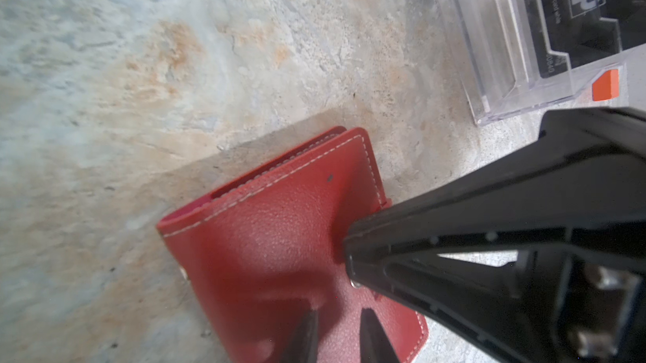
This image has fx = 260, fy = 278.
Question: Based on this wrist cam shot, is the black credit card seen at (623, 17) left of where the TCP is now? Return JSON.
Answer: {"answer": false}

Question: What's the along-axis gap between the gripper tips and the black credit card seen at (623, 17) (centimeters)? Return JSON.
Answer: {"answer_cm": 9.8}

